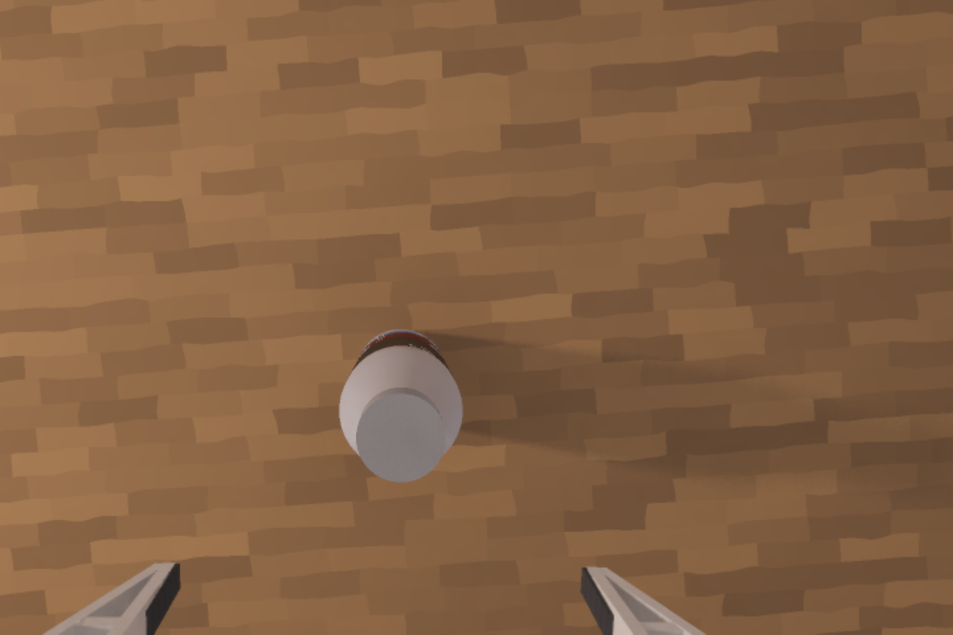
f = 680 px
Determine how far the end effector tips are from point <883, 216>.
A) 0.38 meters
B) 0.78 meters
A
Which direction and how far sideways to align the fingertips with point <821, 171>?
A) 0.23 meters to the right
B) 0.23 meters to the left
A
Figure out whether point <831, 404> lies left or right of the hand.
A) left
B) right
B
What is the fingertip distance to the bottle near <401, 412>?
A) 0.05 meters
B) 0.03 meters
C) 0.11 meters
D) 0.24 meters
C
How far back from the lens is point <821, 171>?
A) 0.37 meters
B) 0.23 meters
A
